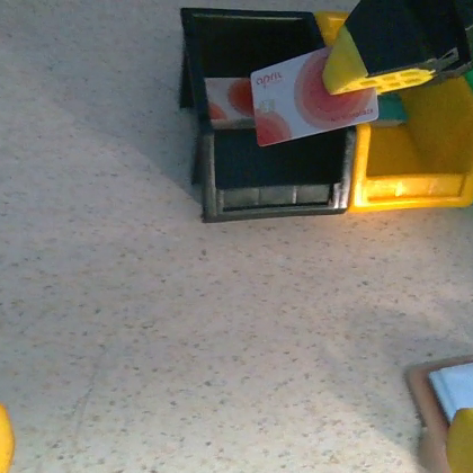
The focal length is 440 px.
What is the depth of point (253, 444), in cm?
29.8
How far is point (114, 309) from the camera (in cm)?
32.7
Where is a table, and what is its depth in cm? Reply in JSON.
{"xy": [30, 282], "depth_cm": 32.7}
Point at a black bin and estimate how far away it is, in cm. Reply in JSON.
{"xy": [273, 201], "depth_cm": 34.6}
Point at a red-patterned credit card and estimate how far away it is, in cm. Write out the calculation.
Pixel: (312, 99)
Edge pixels: (302, 55), (320, 131)
Size in pixels = sqrt((320 - 302)**2 + (131 - 55)**2) = 78 px
True size ~ 5.4 cm
Depth = focal length * true size / size in pixels = 440 * 5.4 / 78 = 30.5 cm
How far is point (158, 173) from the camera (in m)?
0.385
